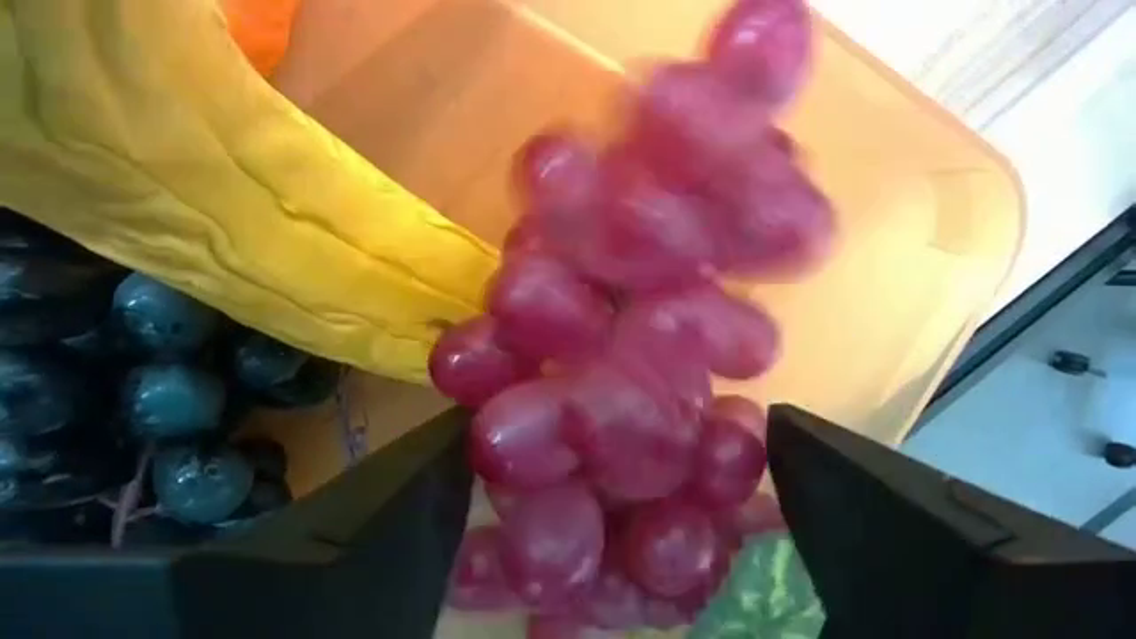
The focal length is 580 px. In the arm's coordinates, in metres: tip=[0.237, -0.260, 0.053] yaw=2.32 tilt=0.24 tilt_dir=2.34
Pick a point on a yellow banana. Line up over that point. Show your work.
Yellow banana: at (231, 196)
Where the gripper would land: (626, 425)
Offset right in the picture ≈ -0.061 m
Offset up in the picture ≈ 0.044 m
Picture right, in the arm's axes = (cos(yaw), sin(yaw)) = (cos(2.32), sin(2.32)) = (-0.681, 0.732)
Picture up, in the arm's axes = (-sin(yaw), cos(yaw)) = (-0.732, -0.681)
Move = offset right * picture right + offset up * picture up = -0.061 * (-0.681, 0.732) + 0.044 * (-0.732, -0.681) = (0.009, -0.075) m
Goal = tip + move = (0.237, -0.260) + (0.009, -0.075) = (0.246, -0.335) m
Length of the move = sqrt(0.009^2 + (-0.075)^2) = 0.076 m
Already lined up (within 0.02 m)? 0.076 >= 0.02, so no
